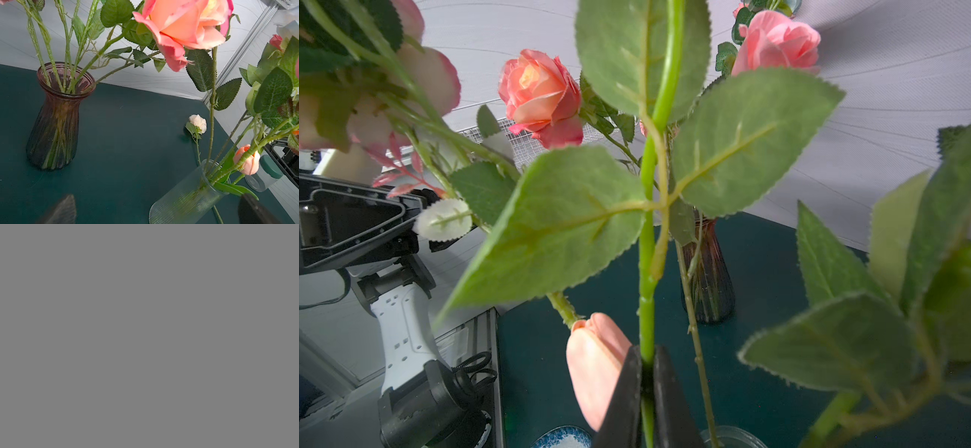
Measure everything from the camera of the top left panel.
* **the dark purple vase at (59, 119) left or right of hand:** Left
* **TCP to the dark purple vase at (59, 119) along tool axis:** 246 mm
